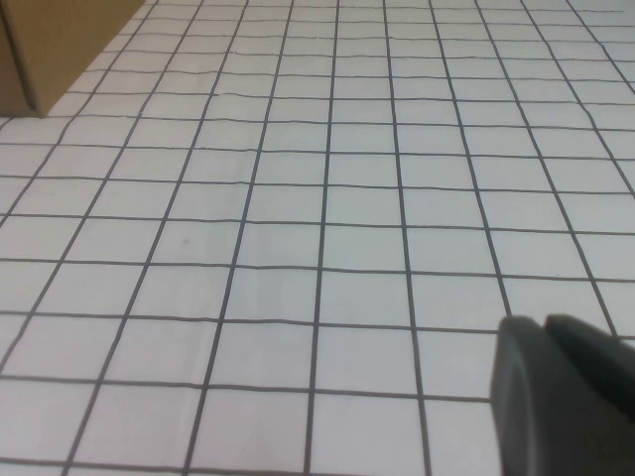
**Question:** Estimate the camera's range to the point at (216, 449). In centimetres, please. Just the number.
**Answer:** 23.2

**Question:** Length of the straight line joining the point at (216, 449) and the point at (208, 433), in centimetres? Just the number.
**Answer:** 0.8

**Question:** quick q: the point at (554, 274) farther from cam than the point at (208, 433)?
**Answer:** yep

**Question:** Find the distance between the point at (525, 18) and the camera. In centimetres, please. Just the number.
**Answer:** 55.3

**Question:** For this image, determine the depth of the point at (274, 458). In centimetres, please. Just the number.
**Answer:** 22.8

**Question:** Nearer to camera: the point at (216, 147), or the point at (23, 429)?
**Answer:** point at (23, 429)

